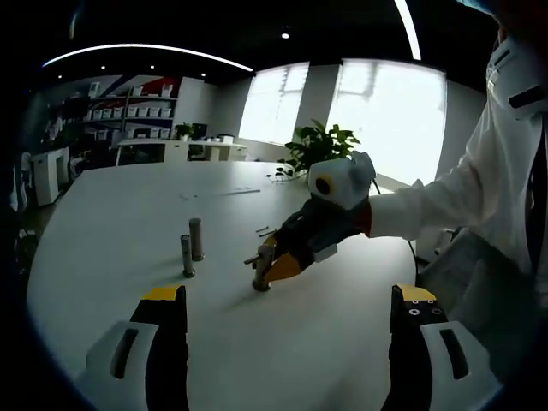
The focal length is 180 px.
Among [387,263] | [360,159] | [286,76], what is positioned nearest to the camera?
[360,159]

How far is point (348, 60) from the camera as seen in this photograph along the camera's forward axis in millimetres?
2080

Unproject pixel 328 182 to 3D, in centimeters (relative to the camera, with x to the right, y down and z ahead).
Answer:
(5.1, -3.2, 21.1)

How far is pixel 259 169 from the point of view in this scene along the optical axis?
1.113m

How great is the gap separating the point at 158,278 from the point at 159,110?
5.347 meters

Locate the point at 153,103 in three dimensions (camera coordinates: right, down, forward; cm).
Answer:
(-361.3, -290.5, 333.0)

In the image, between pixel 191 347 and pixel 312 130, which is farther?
pixel 312 130

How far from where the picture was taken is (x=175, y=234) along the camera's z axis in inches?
11.66

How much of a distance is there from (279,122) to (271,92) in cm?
82.3

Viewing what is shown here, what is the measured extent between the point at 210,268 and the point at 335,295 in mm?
193

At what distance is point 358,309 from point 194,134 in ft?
12.835

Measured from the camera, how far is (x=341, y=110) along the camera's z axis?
7.872 ft

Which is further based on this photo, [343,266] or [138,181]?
[138,181]

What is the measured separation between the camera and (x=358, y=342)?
167mm

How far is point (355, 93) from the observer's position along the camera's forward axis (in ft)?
7.163

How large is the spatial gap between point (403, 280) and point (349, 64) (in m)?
3.163

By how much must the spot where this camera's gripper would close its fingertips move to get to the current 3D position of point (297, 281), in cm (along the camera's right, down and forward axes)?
(1.5, 5.2, 14.9)

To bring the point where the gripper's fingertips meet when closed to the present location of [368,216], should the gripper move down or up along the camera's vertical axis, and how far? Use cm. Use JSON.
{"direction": "up", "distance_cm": 4.9}

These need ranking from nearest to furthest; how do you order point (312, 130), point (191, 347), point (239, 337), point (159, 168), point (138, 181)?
point (191, 347), point (239, 337), point (138, 181), point (159, 168), point (312, 130)

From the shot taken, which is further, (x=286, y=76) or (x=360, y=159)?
(x=286, y=76)

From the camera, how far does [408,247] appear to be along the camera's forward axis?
46.2cm

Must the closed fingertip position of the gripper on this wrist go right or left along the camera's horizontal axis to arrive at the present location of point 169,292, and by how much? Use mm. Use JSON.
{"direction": "left", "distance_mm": 71}

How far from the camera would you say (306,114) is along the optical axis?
2.767 metres

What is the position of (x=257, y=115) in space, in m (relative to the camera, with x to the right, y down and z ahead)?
(-0.640, -2.120, 3.664)

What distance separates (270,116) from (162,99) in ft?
10.683

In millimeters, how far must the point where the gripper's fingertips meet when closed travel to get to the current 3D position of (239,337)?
103

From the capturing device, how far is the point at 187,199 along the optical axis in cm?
45.1
